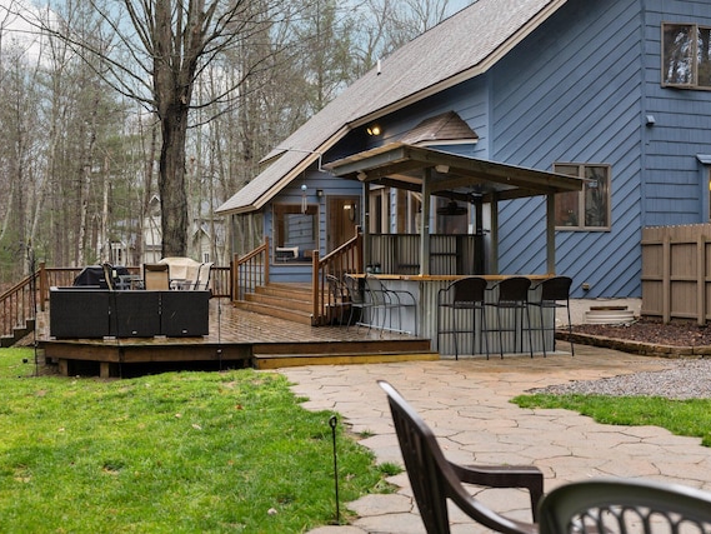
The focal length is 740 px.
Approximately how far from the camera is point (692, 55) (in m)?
13.0

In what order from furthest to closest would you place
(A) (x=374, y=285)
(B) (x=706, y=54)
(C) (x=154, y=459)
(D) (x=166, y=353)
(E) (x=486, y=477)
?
1. (B) (x=706, y=54)
2. (A) (x=374, y=285)
3. (D) (x=166, y=353)
4. (C) (x=154, y=459)
5. (E) (x=486, y=477)

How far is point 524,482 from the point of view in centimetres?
253

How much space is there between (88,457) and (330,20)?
23667 mm

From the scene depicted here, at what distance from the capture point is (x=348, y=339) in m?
9.86

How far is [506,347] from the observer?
10.4m

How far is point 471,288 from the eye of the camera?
9.56 metres

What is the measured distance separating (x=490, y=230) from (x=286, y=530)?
28.0ft

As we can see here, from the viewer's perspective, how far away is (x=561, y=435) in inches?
212

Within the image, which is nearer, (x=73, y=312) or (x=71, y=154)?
(x=73, y=312)

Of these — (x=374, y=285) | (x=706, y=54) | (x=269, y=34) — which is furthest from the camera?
(x=269, y=34)

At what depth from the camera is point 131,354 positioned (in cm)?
906

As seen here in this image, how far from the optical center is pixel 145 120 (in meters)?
34.4

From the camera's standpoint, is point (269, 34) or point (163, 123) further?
point (269, 34)

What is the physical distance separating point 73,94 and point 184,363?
2055cm

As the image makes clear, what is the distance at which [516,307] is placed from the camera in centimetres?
993

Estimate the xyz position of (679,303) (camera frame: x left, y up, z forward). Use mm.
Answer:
(-5169, -579, 11931)

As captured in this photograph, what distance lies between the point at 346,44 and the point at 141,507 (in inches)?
1032

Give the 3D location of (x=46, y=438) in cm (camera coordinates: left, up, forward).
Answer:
(236, -131, 565)

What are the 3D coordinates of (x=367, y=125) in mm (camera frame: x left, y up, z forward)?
(-263, 2976, 15683)

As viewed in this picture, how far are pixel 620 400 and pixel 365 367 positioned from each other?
11.1 ft

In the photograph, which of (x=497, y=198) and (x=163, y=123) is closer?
(x=497, y=198)

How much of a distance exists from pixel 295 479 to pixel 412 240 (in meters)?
7.47
